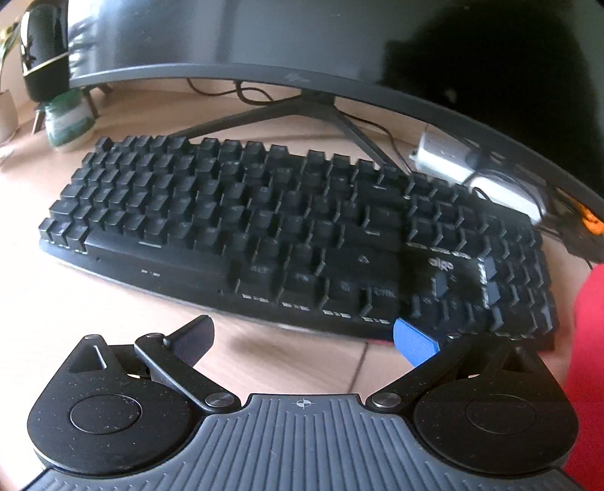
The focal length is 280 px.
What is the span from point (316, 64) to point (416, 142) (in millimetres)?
161

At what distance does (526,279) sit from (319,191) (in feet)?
0.505

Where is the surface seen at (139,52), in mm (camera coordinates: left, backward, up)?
(152, -187, 186)

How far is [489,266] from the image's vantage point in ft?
0.498

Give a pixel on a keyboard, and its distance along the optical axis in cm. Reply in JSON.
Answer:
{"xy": [264, 227], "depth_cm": 16.7}

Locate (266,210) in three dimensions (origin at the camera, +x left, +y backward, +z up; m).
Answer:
(0.022, -0.175, 0.025)

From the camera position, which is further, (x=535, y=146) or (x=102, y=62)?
(x=102, y=62)

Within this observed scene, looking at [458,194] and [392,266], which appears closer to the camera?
[392,266]

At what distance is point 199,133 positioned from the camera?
0.911ft

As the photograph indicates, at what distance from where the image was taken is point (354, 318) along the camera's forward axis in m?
0.144

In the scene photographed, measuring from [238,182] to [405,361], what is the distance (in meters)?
0.152

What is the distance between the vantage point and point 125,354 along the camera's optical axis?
0.083m

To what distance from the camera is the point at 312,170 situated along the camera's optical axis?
0.197 m

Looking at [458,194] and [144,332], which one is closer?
[144,332]

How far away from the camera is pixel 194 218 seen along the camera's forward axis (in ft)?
0.541

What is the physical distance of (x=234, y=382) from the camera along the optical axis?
13.6 cm

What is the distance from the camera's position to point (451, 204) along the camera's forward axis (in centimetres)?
18.3

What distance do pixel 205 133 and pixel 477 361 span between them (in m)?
0.308
